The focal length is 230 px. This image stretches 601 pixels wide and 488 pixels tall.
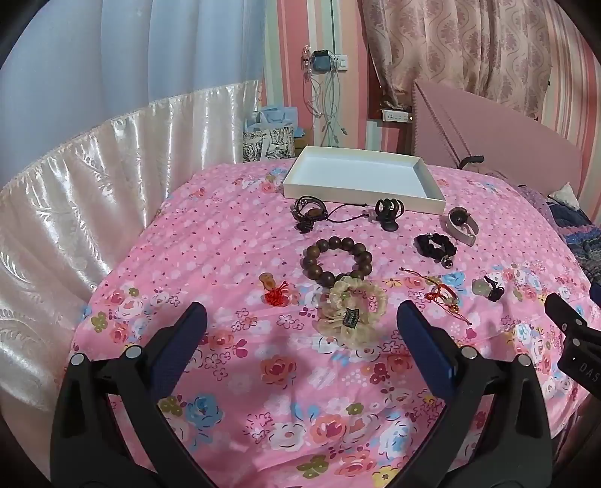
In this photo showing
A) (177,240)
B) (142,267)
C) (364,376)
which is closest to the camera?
(364,376)

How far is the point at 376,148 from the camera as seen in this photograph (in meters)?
1.193

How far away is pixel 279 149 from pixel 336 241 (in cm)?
61.2

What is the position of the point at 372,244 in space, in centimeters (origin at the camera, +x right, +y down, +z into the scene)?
(11.2, 0.8, 34.7)

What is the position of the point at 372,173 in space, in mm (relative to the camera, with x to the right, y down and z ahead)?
(182, -163, 546)

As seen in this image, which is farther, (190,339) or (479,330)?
(479,330)

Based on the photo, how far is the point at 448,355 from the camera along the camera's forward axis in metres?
0.062

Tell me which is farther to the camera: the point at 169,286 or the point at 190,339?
the point at 169,286

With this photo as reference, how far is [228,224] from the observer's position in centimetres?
39.0

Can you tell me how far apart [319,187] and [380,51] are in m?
0.941

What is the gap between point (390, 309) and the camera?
255mm

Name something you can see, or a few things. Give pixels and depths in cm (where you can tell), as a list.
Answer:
- black scrunchie [436, 244]: 33.9 cm
- pink floral bedspread [233, 240]: 36.1 cm
- cream scrunchie [351, 310]: 24.6 cm
- red cord bracelet [441, 295]
- empty white tray [361, 176]: 53.0 cm
- dark cord necklace [312, 212]

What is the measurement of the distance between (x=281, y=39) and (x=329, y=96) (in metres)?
0.405

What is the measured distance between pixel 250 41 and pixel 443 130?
3.508 ft

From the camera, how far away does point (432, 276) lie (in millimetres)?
287

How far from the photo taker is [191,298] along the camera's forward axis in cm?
27.5

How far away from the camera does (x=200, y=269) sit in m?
0.313

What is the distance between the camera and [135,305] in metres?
0.255
